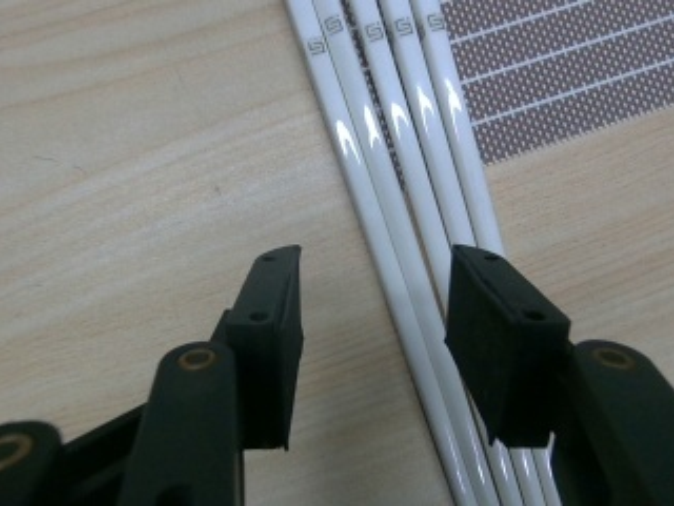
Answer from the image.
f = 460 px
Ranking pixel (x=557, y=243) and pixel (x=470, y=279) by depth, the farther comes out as pixel (x=557, y=243).
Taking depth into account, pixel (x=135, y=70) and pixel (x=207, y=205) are 4.5 centimetres apart.
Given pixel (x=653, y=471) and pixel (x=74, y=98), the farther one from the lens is pixel (x=74, y=98).
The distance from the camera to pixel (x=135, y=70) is 13.3 centimetres.
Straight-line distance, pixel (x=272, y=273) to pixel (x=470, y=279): 3.7 centimetres.
